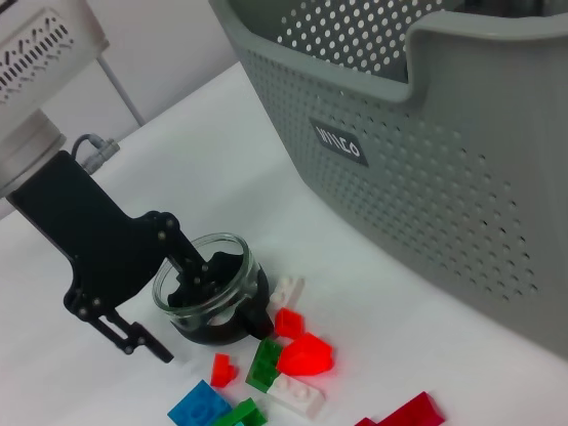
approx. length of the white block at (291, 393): 3.3 centimeters.
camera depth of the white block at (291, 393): 36.9 centimeters.
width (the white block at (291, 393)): 1.6 centimeters.
